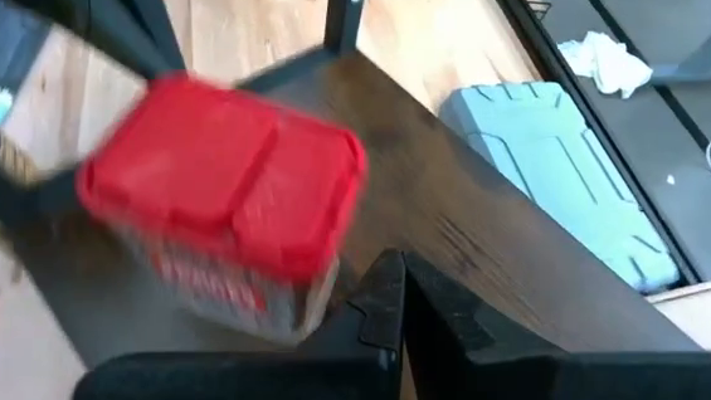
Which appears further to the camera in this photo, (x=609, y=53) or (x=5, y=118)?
(x=609, y=53)

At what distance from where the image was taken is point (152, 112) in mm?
108

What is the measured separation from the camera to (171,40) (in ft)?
0.50

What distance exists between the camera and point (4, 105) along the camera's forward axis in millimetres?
324

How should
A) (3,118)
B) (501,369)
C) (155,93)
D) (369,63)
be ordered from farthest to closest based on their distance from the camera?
(3,118), (369,63), (155,93), (501,369)

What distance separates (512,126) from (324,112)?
0.582ft

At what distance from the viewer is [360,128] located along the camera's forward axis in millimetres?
223

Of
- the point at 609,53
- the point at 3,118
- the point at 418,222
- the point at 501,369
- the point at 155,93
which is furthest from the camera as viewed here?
the point at 609,53

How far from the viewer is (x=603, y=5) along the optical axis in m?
2.04

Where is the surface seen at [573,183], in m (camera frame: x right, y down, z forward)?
(0.166, -0.013, 0.307)

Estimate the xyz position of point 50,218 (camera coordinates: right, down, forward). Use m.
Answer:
(-0.128, 0.008, 0.174)

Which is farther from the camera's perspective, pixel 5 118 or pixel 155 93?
pixel 5 118

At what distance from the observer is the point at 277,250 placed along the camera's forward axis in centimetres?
9.0

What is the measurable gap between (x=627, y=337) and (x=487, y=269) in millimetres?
69

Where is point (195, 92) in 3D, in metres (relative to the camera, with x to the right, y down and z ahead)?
(-0.044, -0.030, 0.113)

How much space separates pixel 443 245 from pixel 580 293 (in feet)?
0.23

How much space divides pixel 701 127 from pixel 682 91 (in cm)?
21.2

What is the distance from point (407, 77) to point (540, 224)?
0.814ft

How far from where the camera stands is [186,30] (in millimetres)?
401

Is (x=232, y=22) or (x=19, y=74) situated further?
(x=232, y=22)

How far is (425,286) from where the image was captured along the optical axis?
0.08 m

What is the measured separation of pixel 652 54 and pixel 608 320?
2.27 meters

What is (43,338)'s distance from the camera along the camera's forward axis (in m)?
0.25
